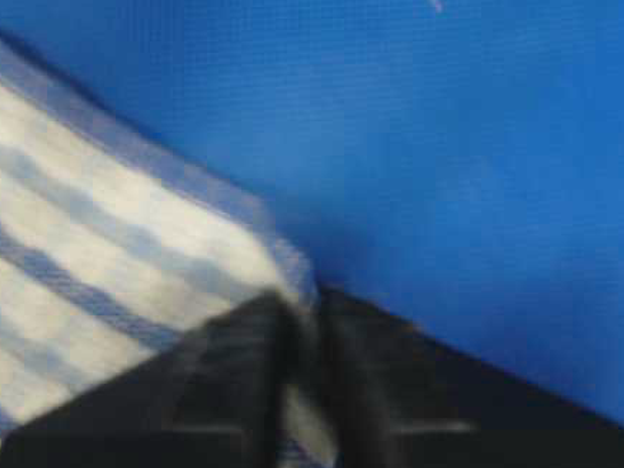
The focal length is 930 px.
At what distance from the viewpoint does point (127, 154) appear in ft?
0.568

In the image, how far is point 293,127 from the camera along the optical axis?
157 mm

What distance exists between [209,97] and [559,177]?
0.060 m

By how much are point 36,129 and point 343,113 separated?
0.195ft

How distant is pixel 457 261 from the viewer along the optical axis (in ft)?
0.500

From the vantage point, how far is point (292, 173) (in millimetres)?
156

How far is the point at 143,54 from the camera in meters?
0.161

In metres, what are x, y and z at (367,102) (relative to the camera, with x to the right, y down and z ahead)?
(0.009, -0.022, 0.158)

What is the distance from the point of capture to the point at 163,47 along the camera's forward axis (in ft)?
0.527

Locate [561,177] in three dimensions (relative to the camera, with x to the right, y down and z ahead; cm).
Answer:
(4.1, -0.9, 15.4)

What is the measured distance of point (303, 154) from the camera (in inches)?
6.16

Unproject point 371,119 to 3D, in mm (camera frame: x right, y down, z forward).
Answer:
(10, -19, 157)

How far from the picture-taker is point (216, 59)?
0.160 meters

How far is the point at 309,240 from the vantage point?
167 mm
